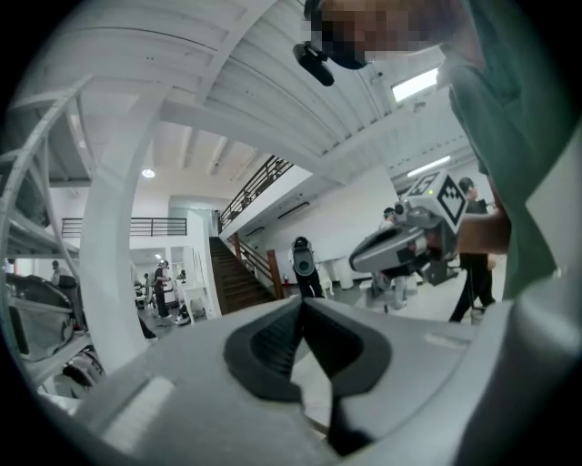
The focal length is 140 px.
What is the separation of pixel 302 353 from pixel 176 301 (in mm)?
4998

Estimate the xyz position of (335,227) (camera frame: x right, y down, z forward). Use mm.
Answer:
(1101, -125, 3812)

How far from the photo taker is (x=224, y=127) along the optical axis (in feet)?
3.93

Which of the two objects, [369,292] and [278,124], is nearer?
[278,124]

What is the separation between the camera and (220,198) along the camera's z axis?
7.01 metres

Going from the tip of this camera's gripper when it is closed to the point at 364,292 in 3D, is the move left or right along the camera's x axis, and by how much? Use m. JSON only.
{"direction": "right", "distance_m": 1.468}

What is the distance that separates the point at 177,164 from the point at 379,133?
8149 mm

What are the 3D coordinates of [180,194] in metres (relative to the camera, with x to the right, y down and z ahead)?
(-5.657, -1.861, 5.403)

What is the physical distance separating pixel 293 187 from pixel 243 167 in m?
5.31

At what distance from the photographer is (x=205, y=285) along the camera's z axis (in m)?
2.49

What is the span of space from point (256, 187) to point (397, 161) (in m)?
4.52

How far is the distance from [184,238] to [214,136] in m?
4.64

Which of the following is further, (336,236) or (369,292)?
(336,236)

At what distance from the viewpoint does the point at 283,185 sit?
10.493 ft

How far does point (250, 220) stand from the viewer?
173.98 inches

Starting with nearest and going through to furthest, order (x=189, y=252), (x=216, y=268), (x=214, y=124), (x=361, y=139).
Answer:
(x=214, y=124) < (x=361, y=139) < (x=216, y=268) < (x=189, y=252)

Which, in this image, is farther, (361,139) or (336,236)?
(336,236)

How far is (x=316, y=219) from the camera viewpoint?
13.776 feet

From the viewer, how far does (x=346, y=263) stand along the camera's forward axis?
3.35 metres

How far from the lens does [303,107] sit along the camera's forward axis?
1418mm

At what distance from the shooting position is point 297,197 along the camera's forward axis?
4.08m

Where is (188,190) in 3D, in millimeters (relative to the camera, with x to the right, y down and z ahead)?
(-5453, -2115, 5746)

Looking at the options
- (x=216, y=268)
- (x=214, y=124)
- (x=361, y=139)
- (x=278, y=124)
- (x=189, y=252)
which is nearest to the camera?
(x=214, y=124)

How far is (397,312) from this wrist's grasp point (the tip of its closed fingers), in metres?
2.73

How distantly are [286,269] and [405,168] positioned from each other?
515.1 centimetres

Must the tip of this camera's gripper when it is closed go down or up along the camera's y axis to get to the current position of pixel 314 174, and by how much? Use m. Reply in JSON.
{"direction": "up", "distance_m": 1.229}

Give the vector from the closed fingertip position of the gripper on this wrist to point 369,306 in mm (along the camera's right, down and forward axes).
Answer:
(1467, 1438, 2268)
